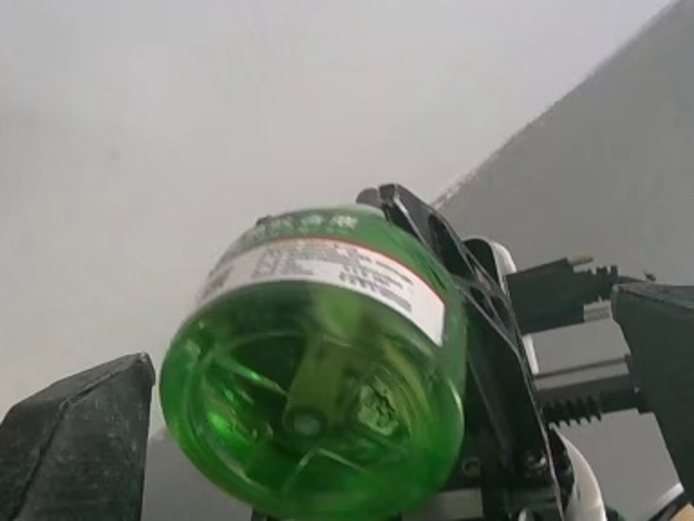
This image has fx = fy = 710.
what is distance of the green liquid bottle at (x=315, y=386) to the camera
0.099 meters
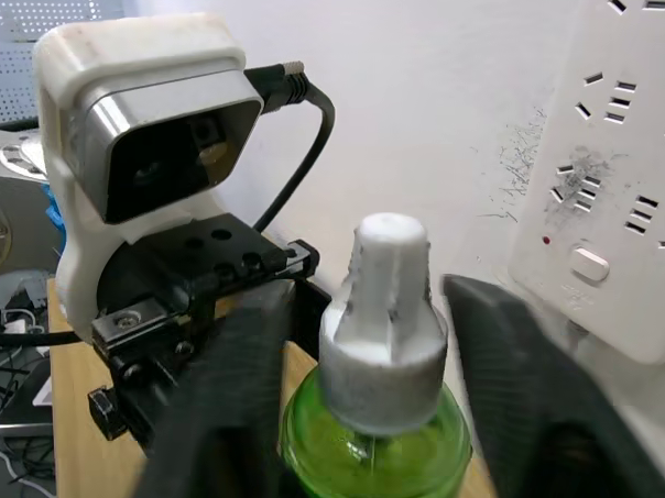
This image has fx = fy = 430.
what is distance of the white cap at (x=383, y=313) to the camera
0.082 meters
